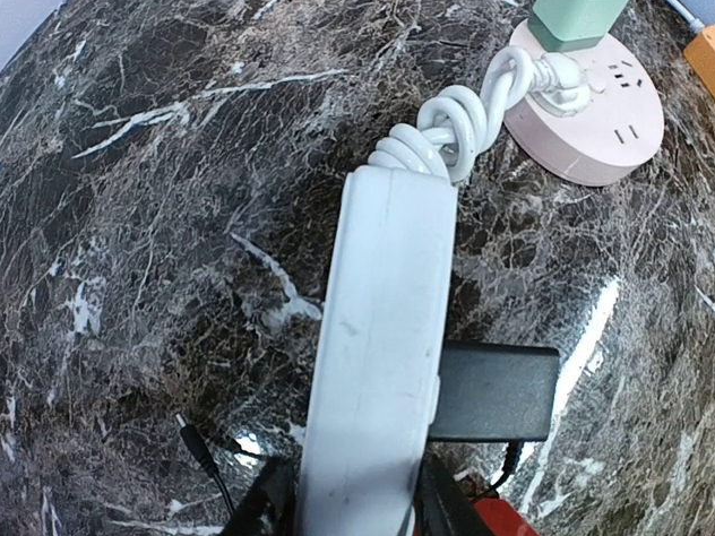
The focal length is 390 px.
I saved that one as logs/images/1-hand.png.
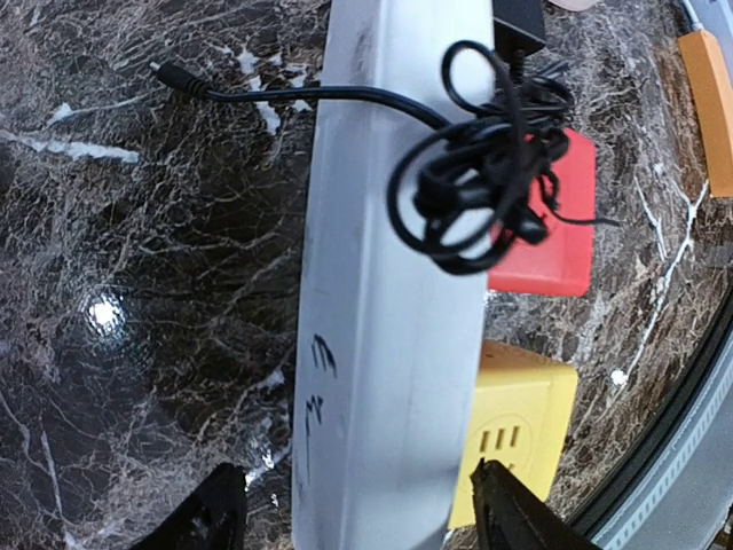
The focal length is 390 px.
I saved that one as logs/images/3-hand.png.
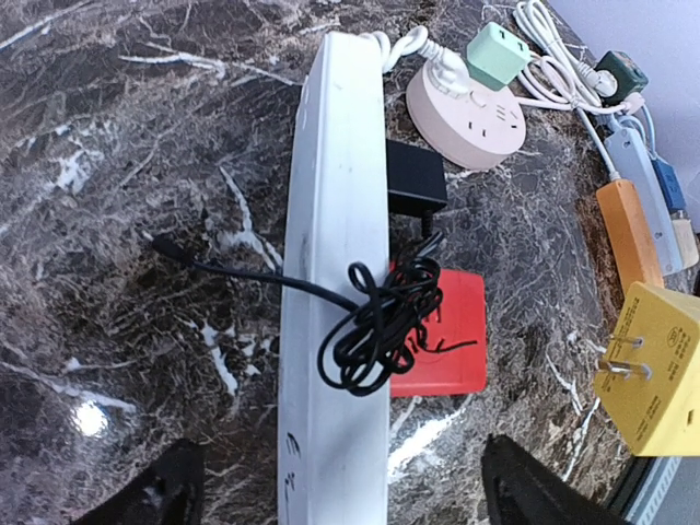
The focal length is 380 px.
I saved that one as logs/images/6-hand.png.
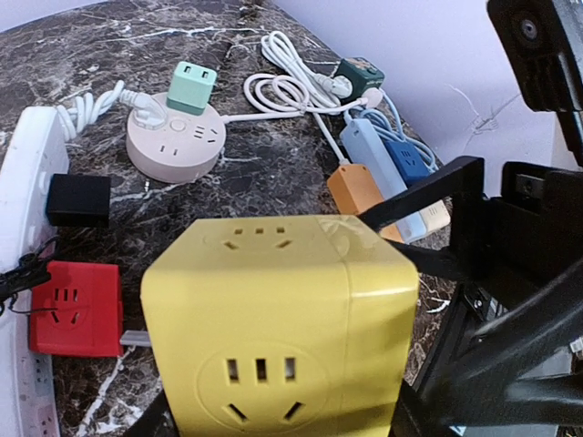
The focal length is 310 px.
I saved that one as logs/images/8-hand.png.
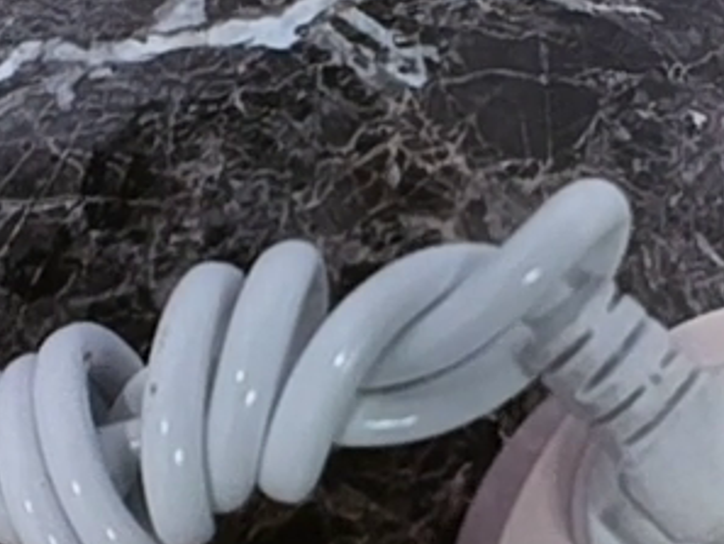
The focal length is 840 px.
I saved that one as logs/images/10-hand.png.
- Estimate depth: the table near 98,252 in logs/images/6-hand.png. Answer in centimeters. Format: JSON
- {"estimate_cm": 17.6}
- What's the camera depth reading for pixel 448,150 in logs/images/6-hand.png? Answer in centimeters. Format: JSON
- {"estimate_cm": 25.8}
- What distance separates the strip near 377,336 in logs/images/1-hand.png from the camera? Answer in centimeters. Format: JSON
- {"estimate_cm": 9.0}
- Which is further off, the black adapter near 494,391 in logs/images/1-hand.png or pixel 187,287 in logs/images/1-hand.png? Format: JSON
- {"estimate": "pixel 187,287 in logs/images/1-hand.png"}
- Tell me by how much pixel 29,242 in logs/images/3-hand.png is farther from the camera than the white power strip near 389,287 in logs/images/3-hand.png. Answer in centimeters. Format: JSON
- {"estimate_cm": 3.9}
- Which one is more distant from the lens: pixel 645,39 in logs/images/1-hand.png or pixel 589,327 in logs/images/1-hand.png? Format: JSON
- {"estimate": "pixel 645,39 in logs/images/1-hand.png"}
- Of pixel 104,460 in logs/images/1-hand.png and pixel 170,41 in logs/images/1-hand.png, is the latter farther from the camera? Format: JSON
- {"estimate": true}
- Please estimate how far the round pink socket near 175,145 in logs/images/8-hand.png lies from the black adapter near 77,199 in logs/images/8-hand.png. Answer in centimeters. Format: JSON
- {"estimate_cm": 10.9}
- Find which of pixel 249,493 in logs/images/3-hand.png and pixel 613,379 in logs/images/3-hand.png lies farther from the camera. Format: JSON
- {"estimate": "pixel 613,379 in logs/images/3-hand.png"}
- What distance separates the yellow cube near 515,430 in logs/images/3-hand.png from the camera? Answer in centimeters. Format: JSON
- {"estimate_cm": 11.3}
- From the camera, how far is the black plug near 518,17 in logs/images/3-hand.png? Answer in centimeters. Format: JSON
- {"estimate_cm": 12.1}
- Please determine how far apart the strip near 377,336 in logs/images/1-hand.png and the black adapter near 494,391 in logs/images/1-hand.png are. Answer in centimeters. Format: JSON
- {"estimate_cm": 5.5}
